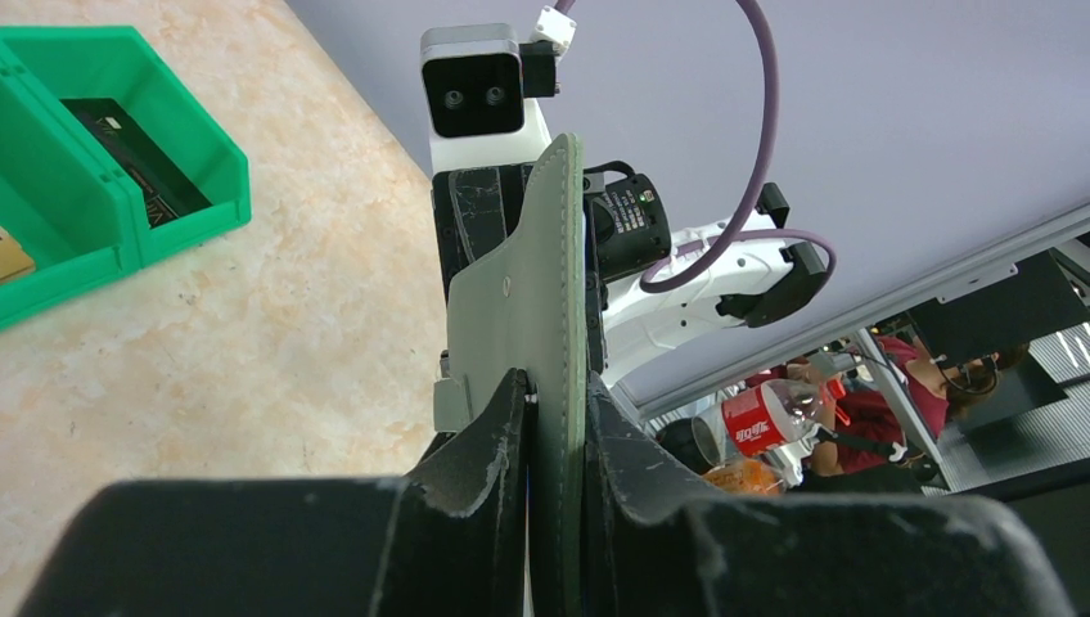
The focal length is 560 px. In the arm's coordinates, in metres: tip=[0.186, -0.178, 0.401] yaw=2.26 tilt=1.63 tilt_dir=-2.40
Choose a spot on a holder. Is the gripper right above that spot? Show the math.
Holder: pixel (552, 271)
Spot straight below the gripper: below the picture
Gap right in the picture: about -0.025 m
Gap up in the picture: about 0.006 m
Picture right, in the arm's axes = (cos(yaw), sin(yaw)) = (cos(2.26), sin(2.26)) = (-0.636, 0.772)
Picture up, in the arm's axes = (-sin(yaw), cos(yaw)) = (-0.772, -0.636)
Move = gap right * picture right + gap up * picture up = -0.025 * (-0.636, 0.772) + 0.006 * (-0.772, -0.636) = (0.011, -0.023) m
Target = tip + move = (0.186, -0.178) + (0.011, -0.023) = (0.197, -0.201) m
Distance to move = sqrt(0.011^2 + (-0.023)^2) = 0.025 m
Lined up (within 0.02 m)? 0.025 >= 0.02, so no
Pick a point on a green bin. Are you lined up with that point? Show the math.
Green bin: pixel (90, 166)
Spot straight below the gripper: below the picture
Gap right in the picture: about -0.170 m
Gap up in the picture: about 0.259 m
Picture right, in the arm's axes = (cos(yaw), sin(yaw)) = (cos(2.26), sin(2.26)) = (-0.636, 0.772)
Picture up, in the arm's axes = (-sin(yaw), cos(yaw)) = (-0.772, -0.636)
Move = gap right * picture right + gap up * picture up = -0.170 * (-0.636, 0.772) + 0.259 * (-0.772, -0.636) = (-0.092, -0.296) m
Target = tip + move = (0.186, -0.178) + (-0.092, -0.296) = (0.094, -0.474) m
Distance to move = sqrt((-0.092)^2 + (-0.296)^2) = 0.310 m
Lined up (within 0.02 m)? 0.310 >= 0.02, so no
